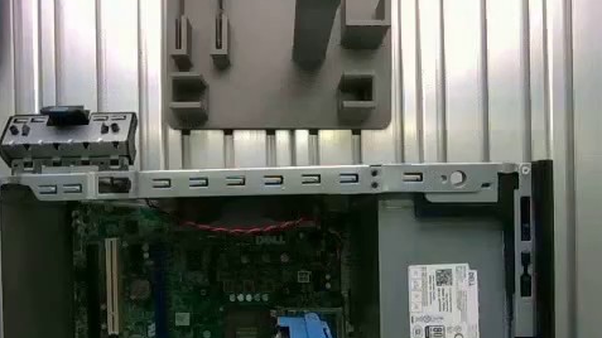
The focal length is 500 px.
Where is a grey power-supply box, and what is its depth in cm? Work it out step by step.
Pixel: (444, 308)
Endpoints: (378, 306), (509, 303)
Span in the image = √((509 − 378)² + (306 − 303)²) = 131 px
Real span ≈ 8.0 cm
Depth = focal length × real span ÷ span in the image = 500 × 8.0 ÷ 131 = 30.5 cm
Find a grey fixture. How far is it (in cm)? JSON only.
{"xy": [280, 42], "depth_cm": 45.3}
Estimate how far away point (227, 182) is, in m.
0.29
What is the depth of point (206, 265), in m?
0.45
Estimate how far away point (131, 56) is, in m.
0.46
